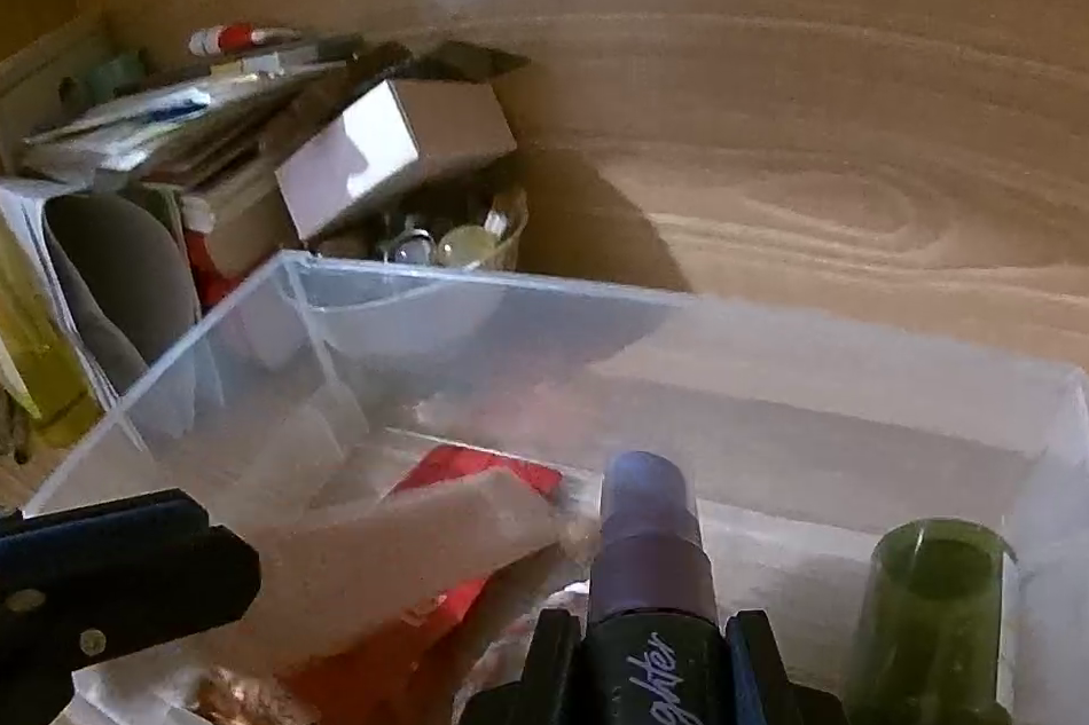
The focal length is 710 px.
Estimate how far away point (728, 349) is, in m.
0.185
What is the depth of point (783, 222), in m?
0.266
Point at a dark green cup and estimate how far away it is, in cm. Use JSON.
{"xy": [929, 659], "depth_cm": 14.3}
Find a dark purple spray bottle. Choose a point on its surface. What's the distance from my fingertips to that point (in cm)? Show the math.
Where the fingertips would meet: at (651, 655), depth ≈ 12.9 cm
Dark purple spray bottle: at (655, 715), depth ≈ 9.7 cm
Ahead = object depth - fingertip depth = 9.7 - 12.9 = -3.2 cm
Right of the fingertips ≈ 0.0 cm
Down from the fingertips ≈ 0.0 cm
Distance = sqrt(ahead^2 + right^2 + down^2) = sqrt((-3.2)^2 + 0.0^2 + 0.0^2) = 3.2 cm
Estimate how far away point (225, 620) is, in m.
0.114
